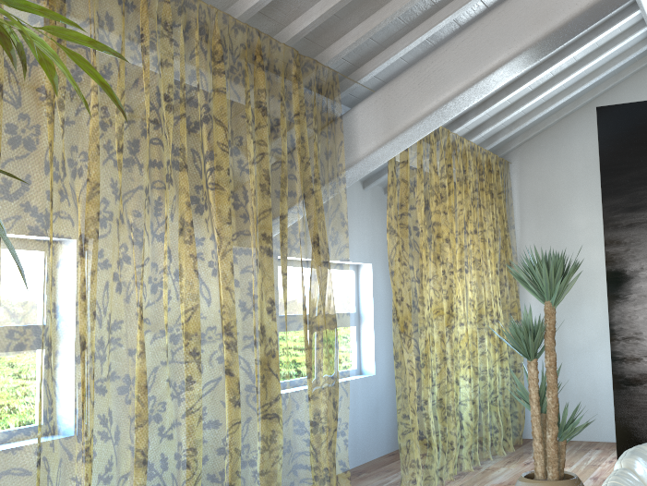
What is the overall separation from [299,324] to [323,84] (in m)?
2.67

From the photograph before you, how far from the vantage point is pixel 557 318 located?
7368 mm

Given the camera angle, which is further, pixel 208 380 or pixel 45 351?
pixel 208 380

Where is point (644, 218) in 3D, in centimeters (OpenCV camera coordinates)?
(220, -17, 547)

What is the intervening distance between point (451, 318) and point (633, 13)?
9.29 metres

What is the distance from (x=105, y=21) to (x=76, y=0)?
31 centimetres

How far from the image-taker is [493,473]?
19.6ft

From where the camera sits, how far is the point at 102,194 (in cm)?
785

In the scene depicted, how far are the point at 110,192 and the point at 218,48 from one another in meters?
5.76

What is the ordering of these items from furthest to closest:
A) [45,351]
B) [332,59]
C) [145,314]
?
[145,314], [45,351], [332,59]

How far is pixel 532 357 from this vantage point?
179 inches

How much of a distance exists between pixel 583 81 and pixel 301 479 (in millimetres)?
4914

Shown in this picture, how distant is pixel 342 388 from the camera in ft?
31.1

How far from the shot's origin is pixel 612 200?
559 cm

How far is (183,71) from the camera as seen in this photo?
1184cm

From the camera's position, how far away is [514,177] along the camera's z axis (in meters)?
7.64

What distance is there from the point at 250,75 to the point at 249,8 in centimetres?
427

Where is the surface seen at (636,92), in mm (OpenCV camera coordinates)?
(2804, -1344, 7137)

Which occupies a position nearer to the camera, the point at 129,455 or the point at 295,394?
the point at 129,455

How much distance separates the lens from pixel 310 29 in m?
4.26

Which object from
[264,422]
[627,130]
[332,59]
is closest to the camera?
[332,59]

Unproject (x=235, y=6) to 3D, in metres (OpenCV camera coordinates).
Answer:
(-0.42, -1.12, 3.90)
